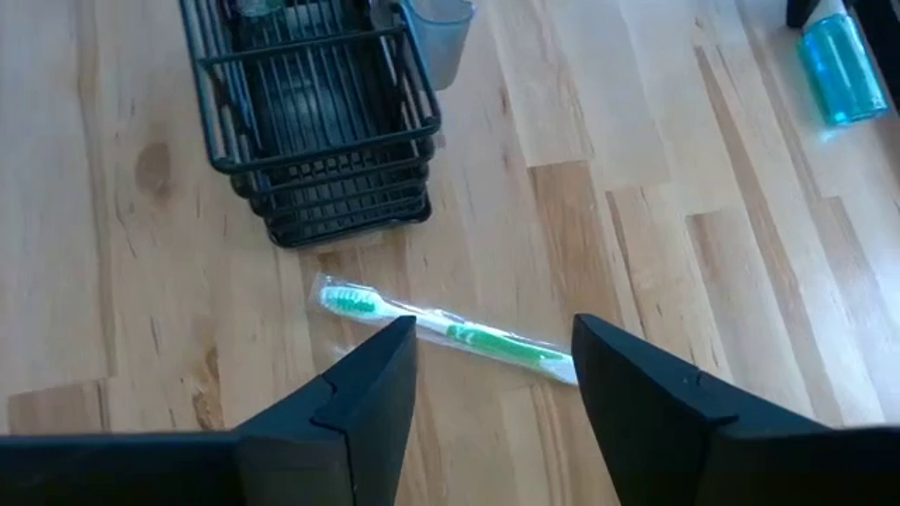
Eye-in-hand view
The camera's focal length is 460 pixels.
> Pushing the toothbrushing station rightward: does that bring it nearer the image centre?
yes
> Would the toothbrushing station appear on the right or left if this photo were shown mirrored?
right
